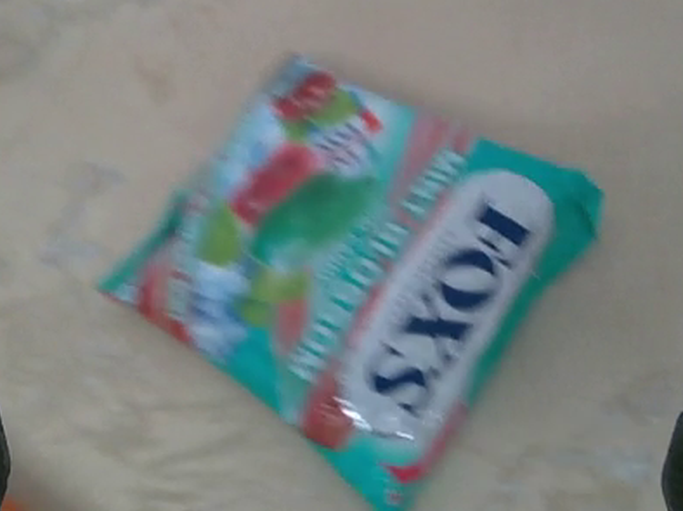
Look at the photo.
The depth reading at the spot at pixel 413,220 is 23.0 centimeters.
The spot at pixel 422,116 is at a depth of 25.8 centimeters.
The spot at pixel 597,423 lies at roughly 22.5 centimeters from the camera.
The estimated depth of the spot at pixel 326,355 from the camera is 22.1 centimeters.
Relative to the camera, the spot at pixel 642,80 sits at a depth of 28.3 centimeters.
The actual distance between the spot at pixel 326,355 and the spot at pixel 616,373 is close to 9.7 centimeters.
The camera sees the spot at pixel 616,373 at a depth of 23.1 centimeters.
